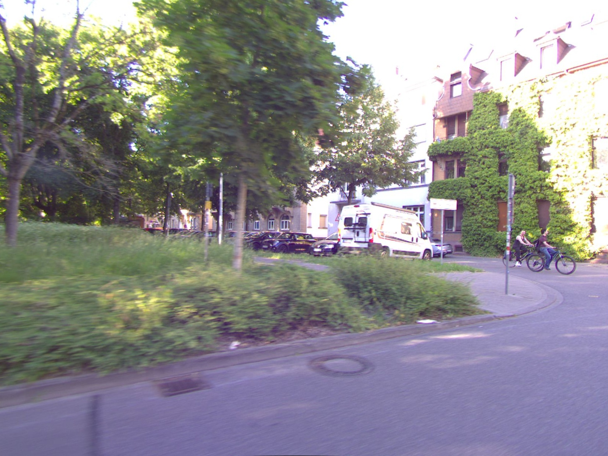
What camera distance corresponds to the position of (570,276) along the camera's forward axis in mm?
13434

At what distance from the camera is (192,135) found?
5750mm

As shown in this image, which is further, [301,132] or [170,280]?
[170,280]

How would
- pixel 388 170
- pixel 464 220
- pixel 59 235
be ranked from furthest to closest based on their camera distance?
pixel 464 220
pixel 388 170
pixel 59 235

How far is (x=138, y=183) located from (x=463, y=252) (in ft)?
102

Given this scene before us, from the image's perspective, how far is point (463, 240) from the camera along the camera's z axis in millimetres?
28210

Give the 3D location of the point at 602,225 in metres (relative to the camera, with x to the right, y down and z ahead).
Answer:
(17.52, -0.13, 22.30)

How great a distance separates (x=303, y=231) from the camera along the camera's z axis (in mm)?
45025

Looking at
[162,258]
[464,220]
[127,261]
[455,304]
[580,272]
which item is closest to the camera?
[455,304]

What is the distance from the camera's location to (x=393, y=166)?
22.8m

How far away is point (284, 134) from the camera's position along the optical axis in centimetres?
566

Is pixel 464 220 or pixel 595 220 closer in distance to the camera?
pixel 595 220

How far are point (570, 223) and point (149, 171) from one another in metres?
29.6

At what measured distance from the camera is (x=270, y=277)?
545 centimetres

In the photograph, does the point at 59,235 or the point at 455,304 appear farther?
the point at 59,235

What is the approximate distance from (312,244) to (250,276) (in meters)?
13.9

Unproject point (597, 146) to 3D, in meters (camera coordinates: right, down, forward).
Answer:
(18.95, -5.04, 24.61)

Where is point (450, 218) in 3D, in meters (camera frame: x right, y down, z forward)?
(11.60, -0.74, 29.95)

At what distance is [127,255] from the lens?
9428 millimetres

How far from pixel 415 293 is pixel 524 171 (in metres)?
22.8

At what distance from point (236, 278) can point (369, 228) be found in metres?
11.4

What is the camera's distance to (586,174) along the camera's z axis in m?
22.4

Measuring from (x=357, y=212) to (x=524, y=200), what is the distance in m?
14.9
